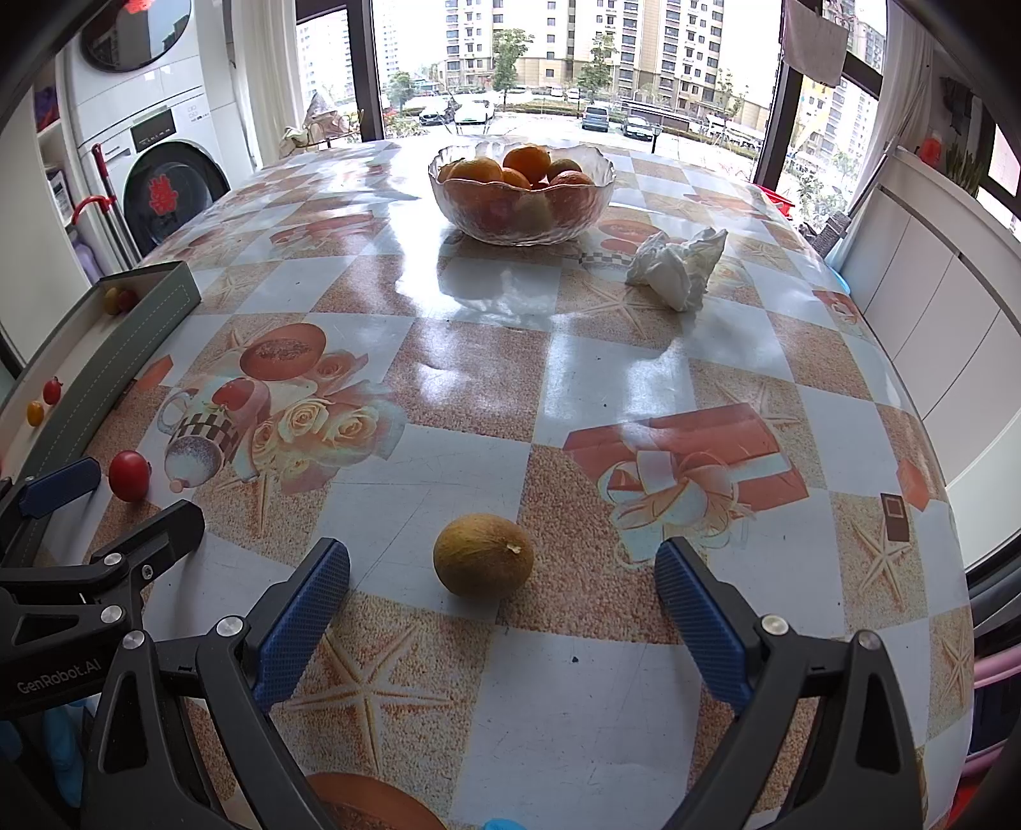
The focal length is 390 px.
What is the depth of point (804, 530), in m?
0.115
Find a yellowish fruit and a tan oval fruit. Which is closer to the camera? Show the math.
Yellowish fruit: pixel (480, 168), depth ≈ 19.2 cm
Tan oval fruit: pixel (484, 557), depth ≈ 9.6 cm
Comparison: 9.6 < 19.2
Answer: tan oval fruit
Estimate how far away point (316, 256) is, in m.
0.231
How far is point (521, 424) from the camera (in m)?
0.145
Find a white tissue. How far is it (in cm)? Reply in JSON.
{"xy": [675, 269], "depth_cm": 16.4}
